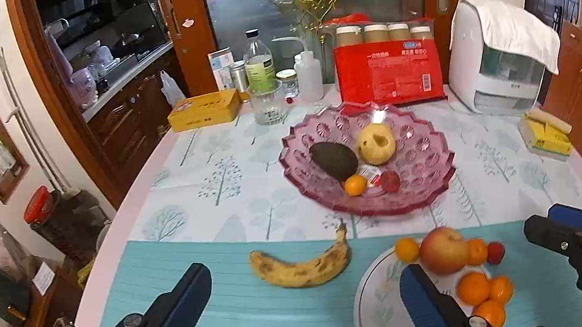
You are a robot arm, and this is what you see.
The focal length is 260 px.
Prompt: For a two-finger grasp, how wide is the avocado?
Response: Looks like 0.076 m.

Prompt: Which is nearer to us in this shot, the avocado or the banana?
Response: That would be the banana.

